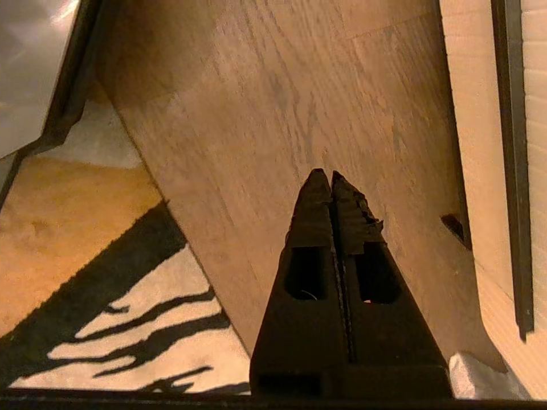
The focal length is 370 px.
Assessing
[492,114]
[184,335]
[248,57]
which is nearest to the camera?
[492,114]

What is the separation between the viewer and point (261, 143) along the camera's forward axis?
0.567 meters

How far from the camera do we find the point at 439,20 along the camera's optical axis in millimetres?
491

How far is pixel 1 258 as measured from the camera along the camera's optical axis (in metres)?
0.634

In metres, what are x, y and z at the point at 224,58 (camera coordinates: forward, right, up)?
(0.520, -0.068, 0.205)

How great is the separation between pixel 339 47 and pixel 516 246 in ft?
1.119

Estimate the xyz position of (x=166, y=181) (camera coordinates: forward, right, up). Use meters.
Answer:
(0.589, -0.167, 0.037)

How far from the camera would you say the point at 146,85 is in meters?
0.533

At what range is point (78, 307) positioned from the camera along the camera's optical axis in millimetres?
678

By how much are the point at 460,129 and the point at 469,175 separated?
0.061 meters

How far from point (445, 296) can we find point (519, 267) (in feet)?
1.163

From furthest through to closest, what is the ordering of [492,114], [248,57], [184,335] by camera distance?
[184,335] → [248,57] → [492,114]

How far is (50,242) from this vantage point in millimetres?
624

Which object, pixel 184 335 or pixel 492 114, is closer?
pixel 492 114

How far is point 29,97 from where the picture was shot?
31.5cm

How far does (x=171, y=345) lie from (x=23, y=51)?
0.576 metres

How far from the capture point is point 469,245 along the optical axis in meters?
0.531

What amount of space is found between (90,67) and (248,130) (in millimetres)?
257

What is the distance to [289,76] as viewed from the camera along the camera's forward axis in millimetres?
528

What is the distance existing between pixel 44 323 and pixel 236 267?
0.369 meters

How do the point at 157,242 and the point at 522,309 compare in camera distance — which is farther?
the point at 157,242

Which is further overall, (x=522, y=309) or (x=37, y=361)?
(x=37, y=361)

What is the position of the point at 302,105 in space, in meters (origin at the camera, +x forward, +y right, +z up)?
(0.544, 0.043, 0.147)
